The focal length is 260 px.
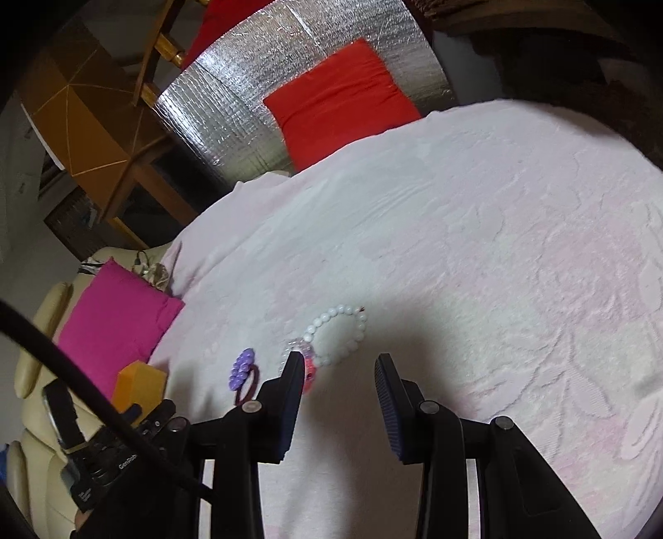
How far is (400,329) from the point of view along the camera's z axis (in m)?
0.20

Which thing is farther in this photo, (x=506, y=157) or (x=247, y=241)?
(x=247, y=241)

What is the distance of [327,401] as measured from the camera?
194 millimetres

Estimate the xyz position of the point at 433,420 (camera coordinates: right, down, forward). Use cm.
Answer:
(3.1, 4.0, 6.9)

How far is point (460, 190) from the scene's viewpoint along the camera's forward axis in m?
0.25

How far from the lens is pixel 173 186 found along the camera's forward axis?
30.80 inches

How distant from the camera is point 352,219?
0.33 metres

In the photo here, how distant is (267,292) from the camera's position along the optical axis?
33.8 centimetres

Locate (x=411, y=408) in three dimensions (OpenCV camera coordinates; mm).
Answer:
(26, 39, 78)

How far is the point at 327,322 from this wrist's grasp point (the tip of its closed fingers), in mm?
116

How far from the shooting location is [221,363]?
0.31 metres

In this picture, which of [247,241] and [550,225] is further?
[247,241]

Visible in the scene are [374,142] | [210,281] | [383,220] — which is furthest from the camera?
[210,281]

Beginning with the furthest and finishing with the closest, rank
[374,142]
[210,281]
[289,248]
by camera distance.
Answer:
[210,281], [374,142], [289,248]

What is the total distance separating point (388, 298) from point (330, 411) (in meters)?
0.11

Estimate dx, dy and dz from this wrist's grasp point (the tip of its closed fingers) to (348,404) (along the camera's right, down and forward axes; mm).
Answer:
(8, 50, 54)

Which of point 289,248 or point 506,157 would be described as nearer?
point 506,157

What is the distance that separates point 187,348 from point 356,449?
14.30 inches

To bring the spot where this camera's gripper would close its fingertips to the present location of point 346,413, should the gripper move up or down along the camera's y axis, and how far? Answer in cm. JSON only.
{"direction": "down", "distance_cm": 5.6}

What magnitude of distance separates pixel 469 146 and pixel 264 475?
0.48 m

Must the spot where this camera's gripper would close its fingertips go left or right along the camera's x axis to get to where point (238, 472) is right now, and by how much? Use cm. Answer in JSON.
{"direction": "left", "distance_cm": 2.5}

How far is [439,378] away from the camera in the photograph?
15.7 centimetres

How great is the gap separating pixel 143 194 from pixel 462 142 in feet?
3.47

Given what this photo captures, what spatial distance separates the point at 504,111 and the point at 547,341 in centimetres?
45.5

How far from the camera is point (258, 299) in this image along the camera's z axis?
13.41 inches

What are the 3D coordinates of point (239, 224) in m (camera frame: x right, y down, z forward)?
(-0.227, -0.161, 0.558)

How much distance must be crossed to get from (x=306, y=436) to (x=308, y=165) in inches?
26.66
